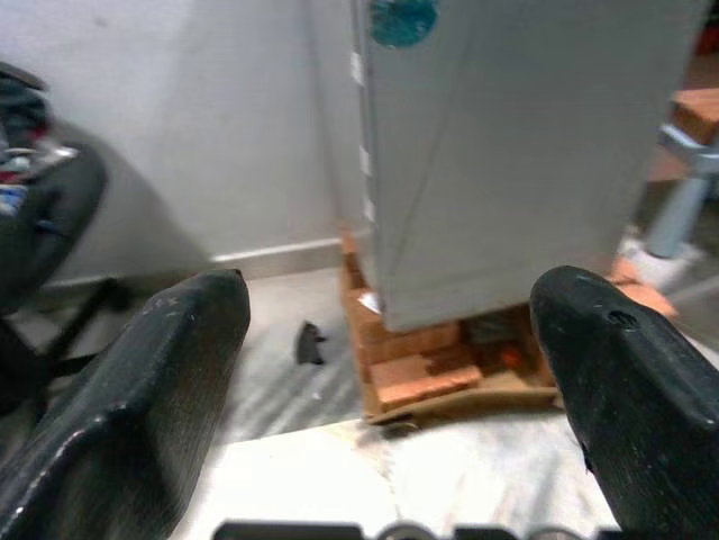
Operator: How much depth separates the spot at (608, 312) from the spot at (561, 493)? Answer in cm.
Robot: 71 cm
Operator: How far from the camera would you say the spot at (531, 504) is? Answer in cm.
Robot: 78 cm
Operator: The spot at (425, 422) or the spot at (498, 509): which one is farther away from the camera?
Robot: the spot at (425, 422)
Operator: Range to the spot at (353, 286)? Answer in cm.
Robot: 102 cm
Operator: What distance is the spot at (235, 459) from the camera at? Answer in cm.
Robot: 87 cm
